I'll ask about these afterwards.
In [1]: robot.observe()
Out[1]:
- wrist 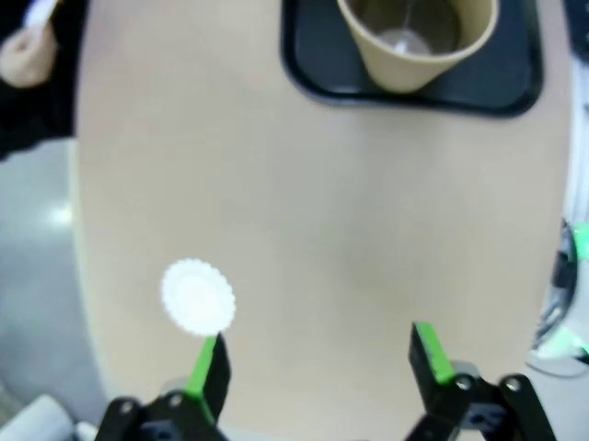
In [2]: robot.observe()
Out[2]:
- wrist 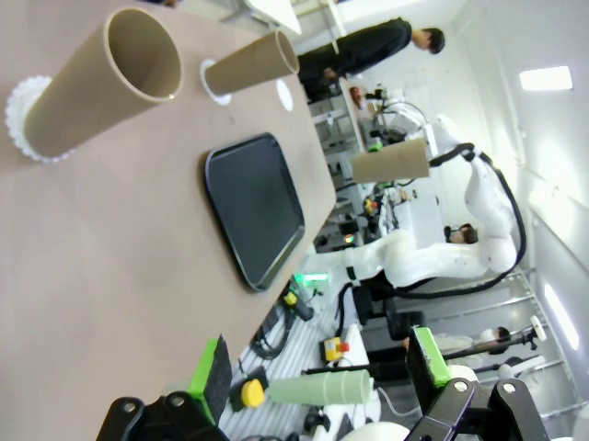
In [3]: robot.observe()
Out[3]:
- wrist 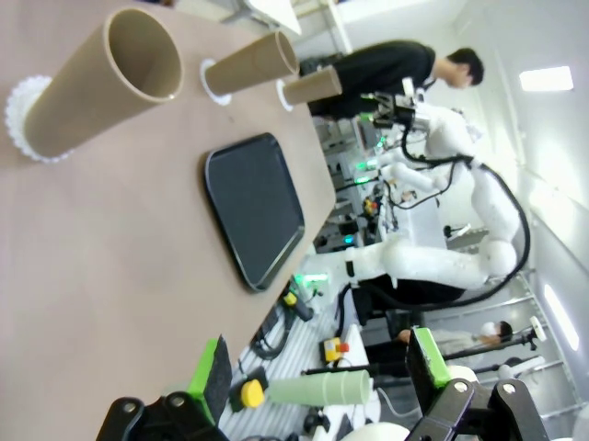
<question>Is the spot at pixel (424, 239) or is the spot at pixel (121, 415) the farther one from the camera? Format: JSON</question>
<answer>{"answer": "spot at pixel (424, 239)"}</answer>
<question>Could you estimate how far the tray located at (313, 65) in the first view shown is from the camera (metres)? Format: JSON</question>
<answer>{"answer_m": 0.303}</answer>
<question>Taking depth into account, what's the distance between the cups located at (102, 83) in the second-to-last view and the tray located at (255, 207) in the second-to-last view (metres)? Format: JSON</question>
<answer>{"answer_m": 0.470}</answer>
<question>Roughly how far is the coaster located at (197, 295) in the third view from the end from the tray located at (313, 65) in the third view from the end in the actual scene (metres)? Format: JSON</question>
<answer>{"answer_m": 0.290}</answer>
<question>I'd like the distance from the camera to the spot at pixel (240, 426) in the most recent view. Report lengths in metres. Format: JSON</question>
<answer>{"answer_m": 0.663}</answer>
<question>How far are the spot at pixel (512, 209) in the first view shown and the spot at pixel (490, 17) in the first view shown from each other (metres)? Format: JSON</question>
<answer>{"answer_m": 0.218}</answer>
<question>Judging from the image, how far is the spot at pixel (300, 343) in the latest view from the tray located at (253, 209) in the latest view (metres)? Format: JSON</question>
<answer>{"answer_m": 0.574}</answer>
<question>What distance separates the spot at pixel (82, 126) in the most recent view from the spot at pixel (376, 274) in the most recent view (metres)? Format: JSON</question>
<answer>{"answer_m": 0.981}</answer>
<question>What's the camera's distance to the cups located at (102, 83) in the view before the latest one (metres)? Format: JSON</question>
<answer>{"answer_m": 0.189}</answer>
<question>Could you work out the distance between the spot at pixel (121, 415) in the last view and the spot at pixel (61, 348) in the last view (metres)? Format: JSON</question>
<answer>{"answer_m": 0.244}</answer>
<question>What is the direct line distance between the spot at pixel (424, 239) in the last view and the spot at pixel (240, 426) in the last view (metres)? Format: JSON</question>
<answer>{"answer_m": 2.099}</answer>
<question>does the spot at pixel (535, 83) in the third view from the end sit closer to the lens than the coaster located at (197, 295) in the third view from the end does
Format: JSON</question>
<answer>{"answer": true}</answer>
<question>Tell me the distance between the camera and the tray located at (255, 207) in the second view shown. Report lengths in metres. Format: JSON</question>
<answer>{"answer_m": 0.651}</answer>
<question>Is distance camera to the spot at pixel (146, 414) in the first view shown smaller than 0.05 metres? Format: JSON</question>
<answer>{"answer": false}</answer>
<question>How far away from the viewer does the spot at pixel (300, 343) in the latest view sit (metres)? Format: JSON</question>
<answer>{"answer_m": 1.036}</answer>
